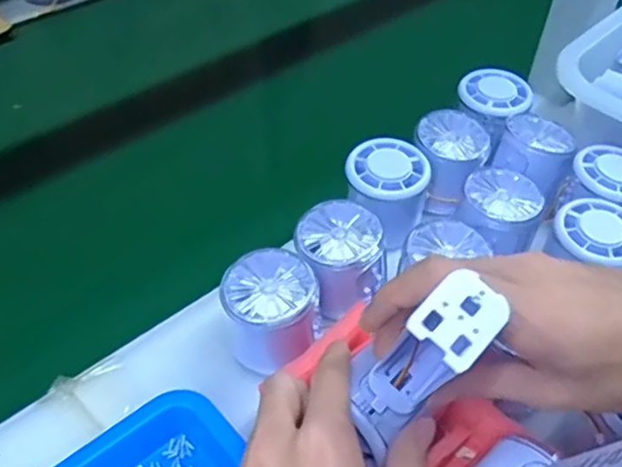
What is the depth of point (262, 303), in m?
0.359
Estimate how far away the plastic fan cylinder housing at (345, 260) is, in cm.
41.8
